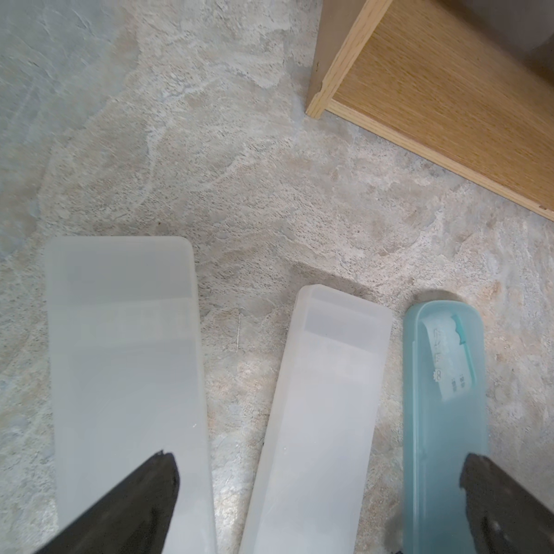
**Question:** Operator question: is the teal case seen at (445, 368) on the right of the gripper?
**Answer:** Yes.

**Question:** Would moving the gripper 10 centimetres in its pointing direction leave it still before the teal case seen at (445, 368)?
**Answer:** Yes.

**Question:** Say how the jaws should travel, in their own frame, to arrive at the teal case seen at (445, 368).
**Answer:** Right: 9.5 centimetres, down: 7.0 centimetres and forward: 12.5 centimetres.

